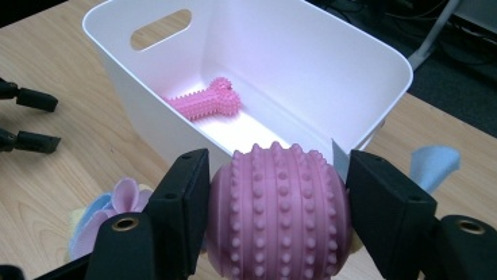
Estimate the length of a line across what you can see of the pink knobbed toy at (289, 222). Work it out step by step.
Actual size ≈ 4.1 cm
Endpoints: (210, 215), (351, 229)
Size in the image = √((351 - 210)² + (229 - 215)²) = 142 px
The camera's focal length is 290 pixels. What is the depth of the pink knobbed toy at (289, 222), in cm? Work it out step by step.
Depth = focal length · actual size / size in the image = 290 · 4.1 / 142 = 8.4 cm
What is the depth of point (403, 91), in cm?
22.5
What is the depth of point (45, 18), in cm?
48.9
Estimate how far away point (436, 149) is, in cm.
10.6
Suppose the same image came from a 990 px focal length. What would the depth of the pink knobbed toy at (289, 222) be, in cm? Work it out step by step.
Depth = focal length · actual size / size in the image = 990 · 4.1 / 142 = 28.6 cm
